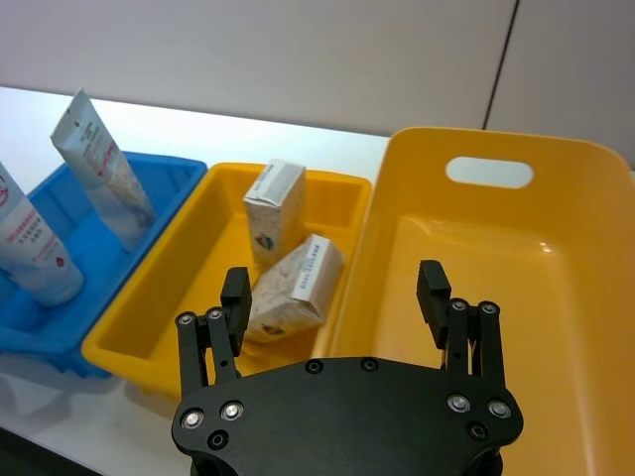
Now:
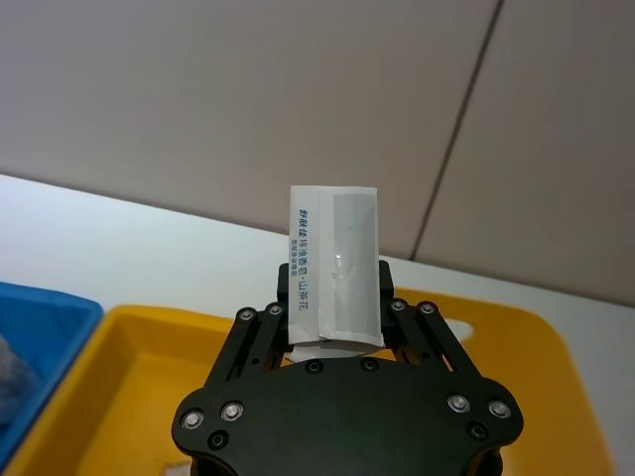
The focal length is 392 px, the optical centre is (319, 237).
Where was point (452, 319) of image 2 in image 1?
[511, 161]
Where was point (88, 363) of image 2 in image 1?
[200, 196]
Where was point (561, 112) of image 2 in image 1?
out of view
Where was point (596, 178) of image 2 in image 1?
out of view
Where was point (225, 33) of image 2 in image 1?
out of view
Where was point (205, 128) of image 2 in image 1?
[282, 36]
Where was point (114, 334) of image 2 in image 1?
[217, 184]
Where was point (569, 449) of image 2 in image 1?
[619, 249]
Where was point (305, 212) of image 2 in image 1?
out of view
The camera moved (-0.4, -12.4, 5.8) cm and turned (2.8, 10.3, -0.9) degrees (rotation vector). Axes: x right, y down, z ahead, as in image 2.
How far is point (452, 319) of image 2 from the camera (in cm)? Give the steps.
Match in image 1: (511, 161)
Lens distortion: small
Corrected for the turn = (511, 161) rotated by (-2.8, -10.3, 0.9) degrees = (430, 187)
Shift in y = 187 - 319 = -132 px
Pixels from centre = 187 - 237 = -50 px
Depth = (focal length * move down - pixels from centre * move ahead) / shift = (392 * (-12.4) - (-50) * 5.8) / (-132) = (-4860.8 - (-290)) / (-132) = -4570.8 / (-132) = 34.6 cm
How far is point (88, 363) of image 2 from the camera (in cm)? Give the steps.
Match in image 1: (200, 196)
Lens distortion: small
Corrected for the turn = (200, 196) rotated by (-2.8, -10.3, 0.9) degrees = (119, 210)
Shift in y = 210 - 363 = -153 px
Pixels from centre = 210 - 237 = -27 px
Depth = (focal length * move down - pixels from centre * move ahead) / shift = (392 * (-12.4) - (-27) * 5.8) / (-153) = (-4860.8 - (-156.6)) / (-153) = -4704.2 / (-153) = 30.7 cm
